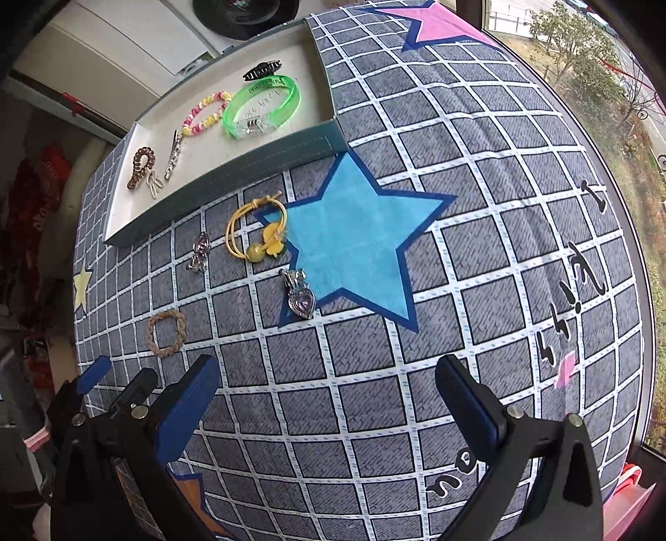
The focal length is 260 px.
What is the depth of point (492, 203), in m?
0.13
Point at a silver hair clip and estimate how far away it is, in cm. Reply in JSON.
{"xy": [301, 301], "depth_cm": 16.1}
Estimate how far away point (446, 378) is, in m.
0.09
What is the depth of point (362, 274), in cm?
15.6
